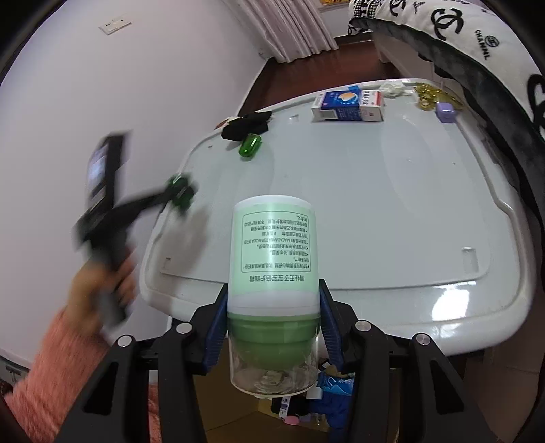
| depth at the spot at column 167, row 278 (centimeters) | 33 |
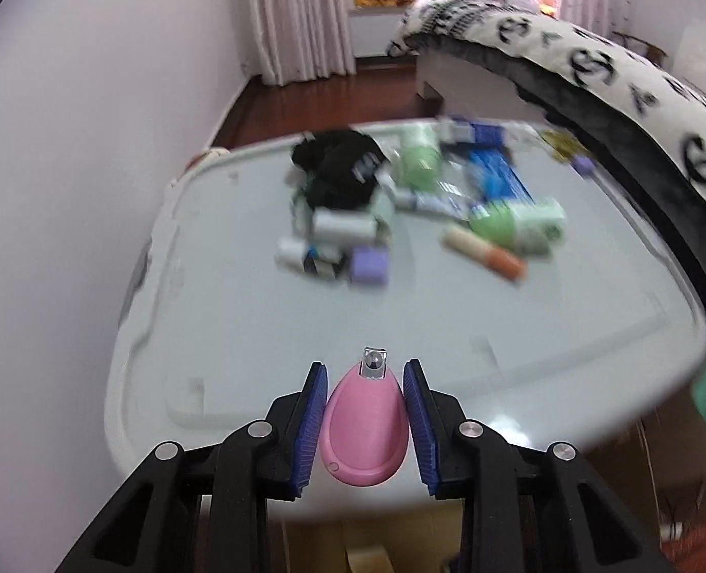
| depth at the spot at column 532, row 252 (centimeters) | 27 |
